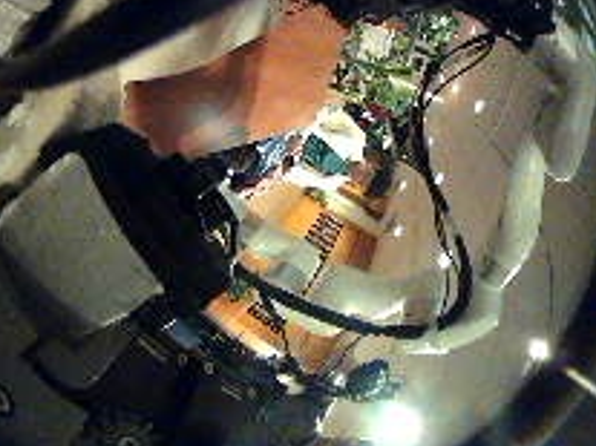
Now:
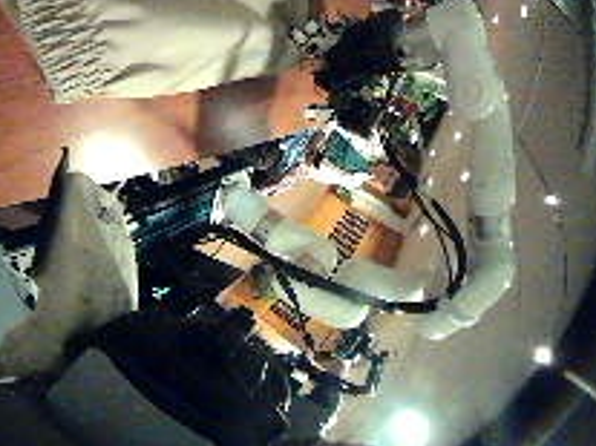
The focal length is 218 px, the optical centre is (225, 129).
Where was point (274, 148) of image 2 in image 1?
[252, 151]
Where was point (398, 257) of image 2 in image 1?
[373, 260]
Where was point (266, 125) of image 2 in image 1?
[244, 128]
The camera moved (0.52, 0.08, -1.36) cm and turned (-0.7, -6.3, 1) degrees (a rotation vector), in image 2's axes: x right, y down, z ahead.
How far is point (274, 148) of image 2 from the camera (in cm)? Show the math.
In image 1: (252, 151)
Lens distortion: small
Corrected for the turn = (252, 151) rotated by (0.7, 6.3, -1) degrees = (277, 148)
Disparity in x = 277 - 274 = 3 px, too small to triangulate
Depth by eye ≈ 101.7 cm
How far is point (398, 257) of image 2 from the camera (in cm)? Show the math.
In image 1: (373, 260)
Lens distortion: too large to triangulate
Depth by eye ≈ 369.2 cm
